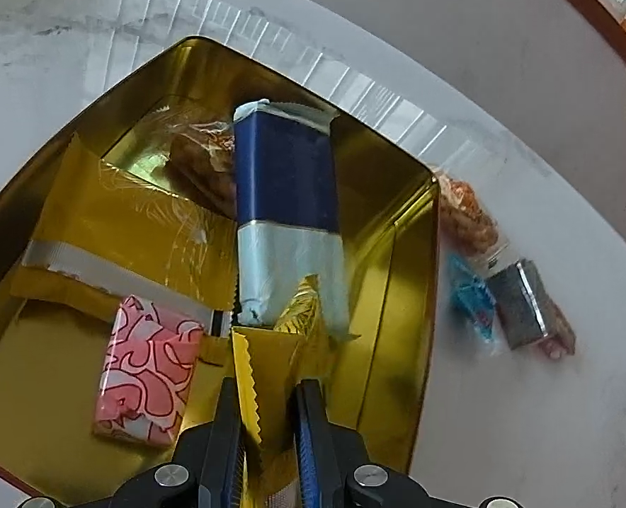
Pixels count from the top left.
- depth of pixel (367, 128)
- ~9.9in
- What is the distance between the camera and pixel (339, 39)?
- ~17.2in
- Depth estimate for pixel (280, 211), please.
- ~7.9in
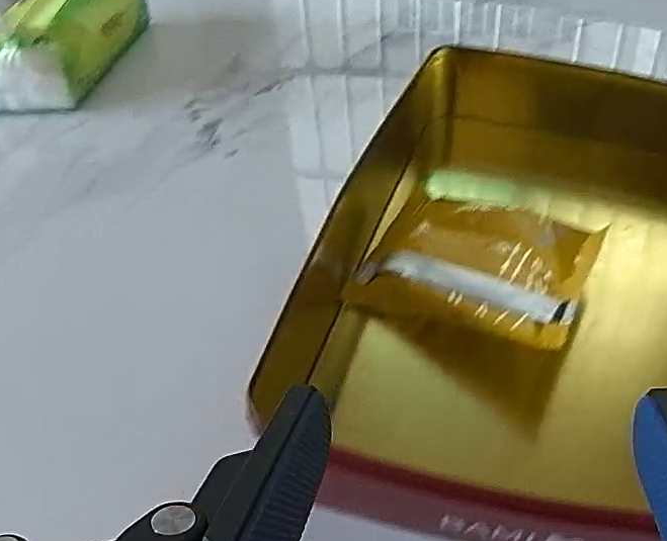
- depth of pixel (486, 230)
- ~10.1in
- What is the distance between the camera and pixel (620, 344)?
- ~9.4in
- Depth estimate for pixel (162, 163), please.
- ~14.1in
